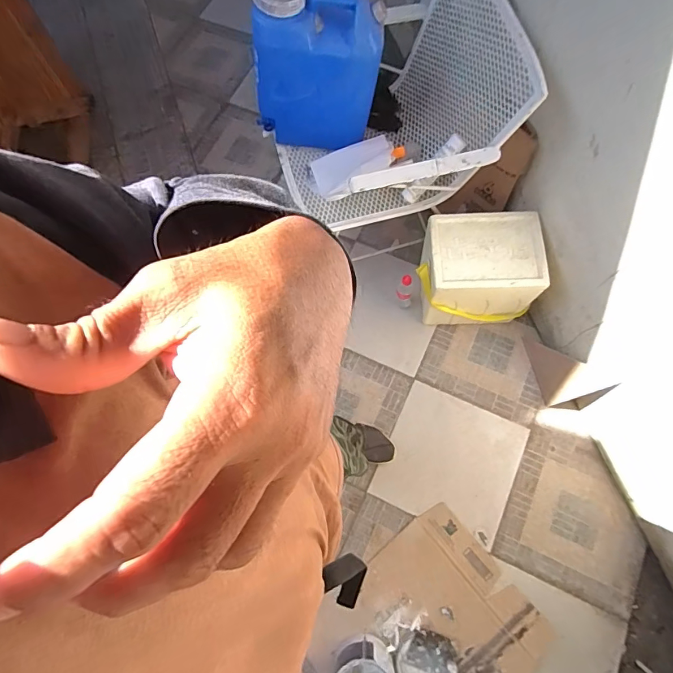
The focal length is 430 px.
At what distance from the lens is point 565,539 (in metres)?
1.350

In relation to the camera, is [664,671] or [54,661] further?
[664,671]

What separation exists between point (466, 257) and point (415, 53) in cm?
76.4

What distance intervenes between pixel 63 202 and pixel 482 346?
5.033ft

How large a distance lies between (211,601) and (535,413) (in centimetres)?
147.6

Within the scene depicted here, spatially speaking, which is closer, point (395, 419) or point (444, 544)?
point (444, 544)

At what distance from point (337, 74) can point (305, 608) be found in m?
1.297

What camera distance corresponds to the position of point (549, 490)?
140.5 cm

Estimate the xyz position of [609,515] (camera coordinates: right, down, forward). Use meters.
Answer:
(0.868, 0.568, 1.381)

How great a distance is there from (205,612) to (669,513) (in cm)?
151.0

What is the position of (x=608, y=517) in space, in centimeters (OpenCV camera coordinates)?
(86.1, 57.2, 137.7)

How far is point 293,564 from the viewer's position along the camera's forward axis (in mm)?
310

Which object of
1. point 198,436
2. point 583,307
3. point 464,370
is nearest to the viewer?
point 198,436

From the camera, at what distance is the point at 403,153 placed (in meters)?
1.412

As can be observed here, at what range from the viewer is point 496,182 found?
4.657ft

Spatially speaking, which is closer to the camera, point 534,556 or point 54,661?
point 54,661

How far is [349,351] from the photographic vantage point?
1.606 m

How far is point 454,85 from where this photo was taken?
133.3cm

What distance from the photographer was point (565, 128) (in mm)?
1143

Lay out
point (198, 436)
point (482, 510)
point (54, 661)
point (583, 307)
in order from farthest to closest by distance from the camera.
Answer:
point (482, 510) > point (583, 307) > point (54, 661) > point (198, 436)

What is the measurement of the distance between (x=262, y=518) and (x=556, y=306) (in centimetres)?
148.3

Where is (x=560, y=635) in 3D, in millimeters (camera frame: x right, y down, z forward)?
(658, 878, 1275)

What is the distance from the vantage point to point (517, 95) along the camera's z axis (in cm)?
108.8
